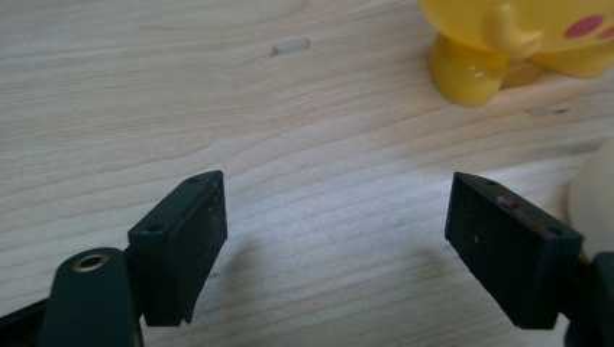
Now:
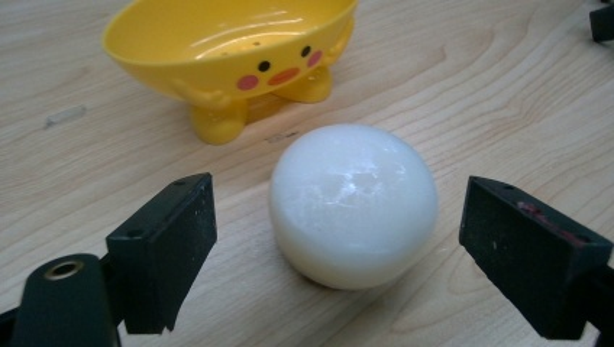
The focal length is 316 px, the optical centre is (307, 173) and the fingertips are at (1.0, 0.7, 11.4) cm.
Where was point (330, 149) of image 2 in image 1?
out of view
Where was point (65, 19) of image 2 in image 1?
out of view
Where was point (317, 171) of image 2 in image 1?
out of view
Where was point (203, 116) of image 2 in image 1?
[463, 68]
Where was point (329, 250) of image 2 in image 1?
out of view
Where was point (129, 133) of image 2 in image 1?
[360, 75]
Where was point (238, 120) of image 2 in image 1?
[499, 81]
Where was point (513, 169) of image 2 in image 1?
out of view
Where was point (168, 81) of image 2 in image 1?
[488, 9]
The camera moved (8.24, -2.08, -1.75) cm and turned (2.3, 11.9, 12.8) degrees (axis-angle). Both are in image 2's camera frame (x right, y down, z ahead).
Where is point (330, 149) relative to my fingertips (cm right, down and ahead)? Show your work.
Same point in image 1: out of view, so can't triangulate
Depth by eye ≈ 12.0 cm
Right of the camera = (x − centre x) × depth ÷ focal length = (330 − 307) × 12.0 ÷ 316 = 0.9 cm
Down from the camera = (y − centre y) × depth ÷ focal length = (149 − 173) × 12.0 ÷ 316 = -0.9 cm
From the fingertips = (right, down, depth) − fingertips = (0.9, -0.9, 12.0) − (1.0, 0.7, 11.4) = (-0.1, -1.6, 0.6) cm
Between the fingers? maybe
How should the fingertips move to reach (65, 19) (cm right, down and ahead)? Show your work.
Same point in image 1: out of view, so can't triangulate
Depth by eye ≈ 23.5 cm
Right of the camera ≈ -18.2 cm
Down from the camera ≈ -11.7 cm
From the fingertips = (right, down, depth) − fingertips = (-18.2, -11.7, 23.5) − (1.0, 0.7, 11.4) = (-19.2, -12.4, 12.1) cm
Between the fingers? no
